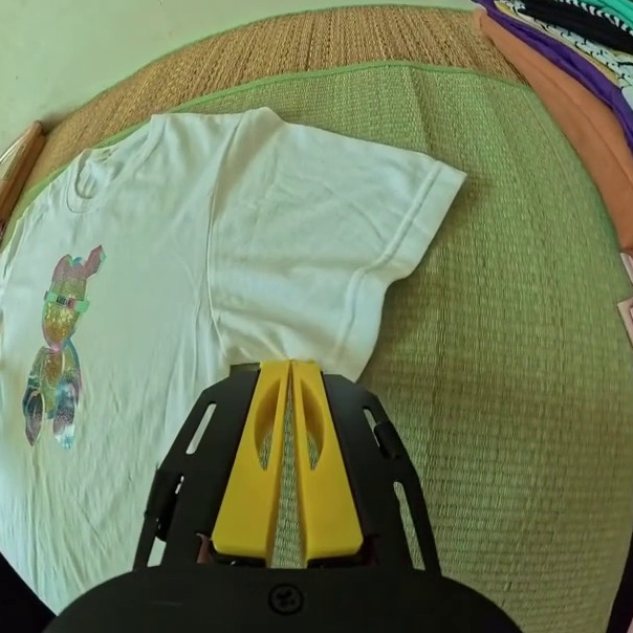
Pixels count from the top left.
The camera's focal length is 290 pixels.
Please tell me whether the green mat located at x=494, y=365 or the point at x=237, y=304 is farther from the camera.
I think the point at x=237, y=304.
The point at x=332, y=302 further away than the point at x=84, y=373?
Nope.
Need depth of the point at x=341, y=225 from the camera.
Roughly 230 mm from the viewpoint.
Which is farther away in this picture, the point at x=514, y=574 or the point at x=122, y=475?
The point at x=122, y=475 is deeper.
